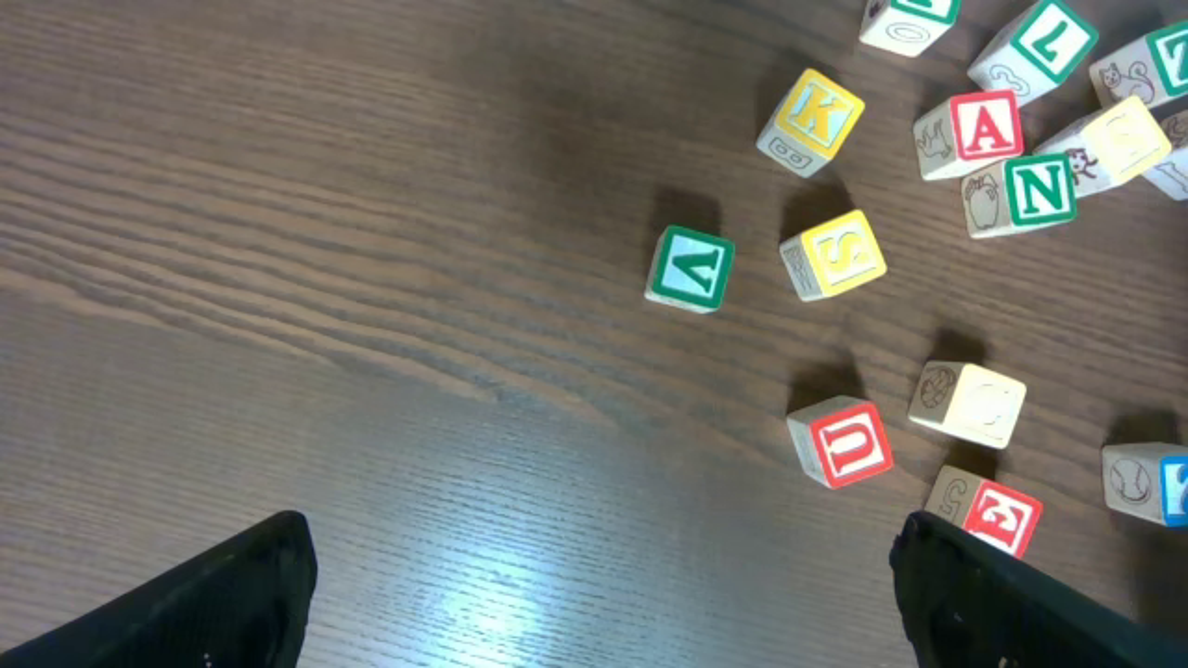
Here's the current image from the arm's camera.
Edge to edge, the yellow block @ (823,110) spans 3.1 cm.
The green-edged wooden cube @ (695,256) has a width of 3.2 cm.
